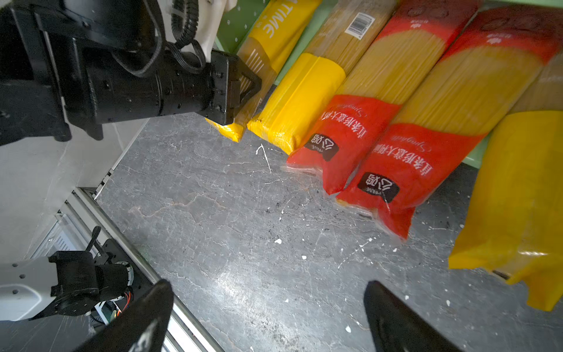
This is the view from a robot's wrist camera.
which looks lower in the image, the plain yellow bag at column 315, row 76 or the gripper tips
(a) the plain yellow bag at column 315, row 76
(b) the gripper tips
(b)
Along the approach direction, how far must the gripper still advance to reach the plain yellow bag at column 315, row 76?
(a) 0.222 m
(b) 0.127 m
(a)
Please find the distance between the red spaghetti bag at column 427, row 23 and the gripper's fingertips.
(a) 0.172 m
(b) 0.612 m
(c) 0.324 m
(c)
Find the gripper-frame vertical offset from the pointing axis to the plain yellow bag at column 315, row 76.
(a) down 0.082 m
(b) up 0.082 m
(b)
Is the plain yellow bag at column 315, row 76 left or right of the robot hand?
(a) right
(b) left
(a)
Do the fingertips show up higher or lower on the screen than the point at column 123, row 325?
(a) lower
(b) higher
(b)
